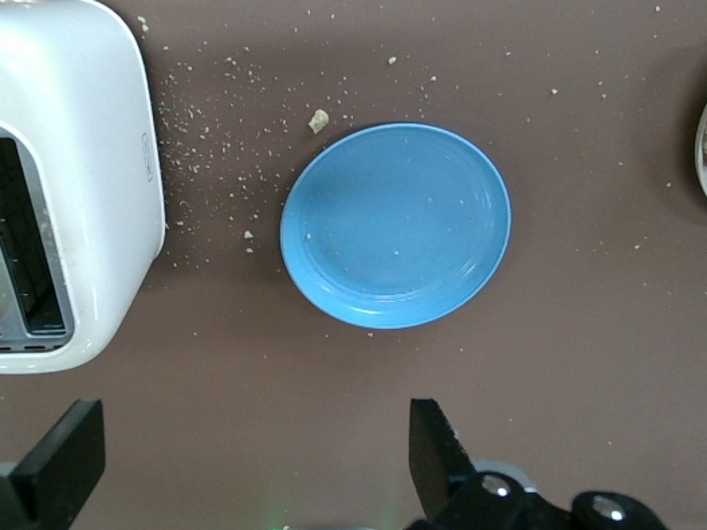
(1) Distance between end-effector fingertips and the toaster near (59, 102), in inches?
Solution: 7.6 in
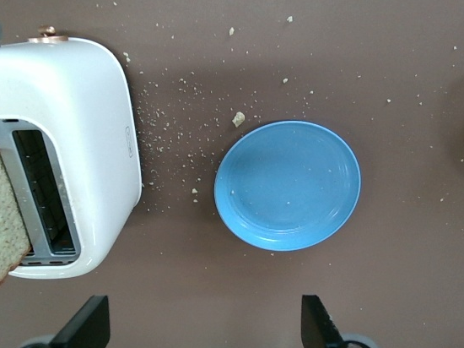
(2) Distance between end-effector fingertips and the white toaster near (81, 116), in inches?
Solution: 7.8 in
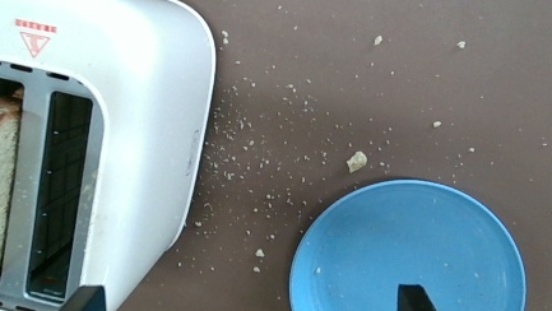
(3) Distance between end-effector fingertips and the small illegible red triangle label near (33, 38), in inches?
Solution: 7.5 in
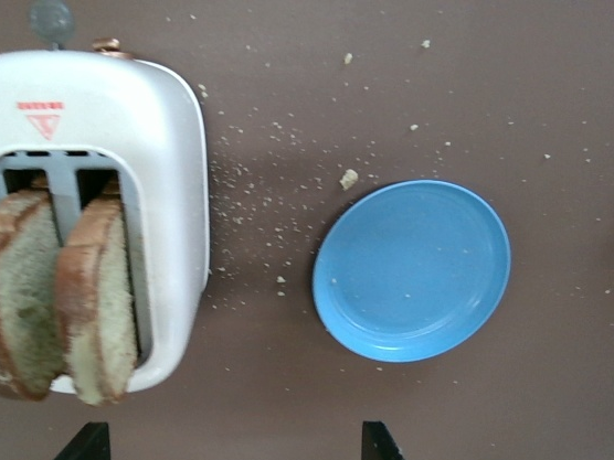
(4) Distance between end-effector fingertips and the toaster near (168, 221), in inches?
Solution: 5.5 in
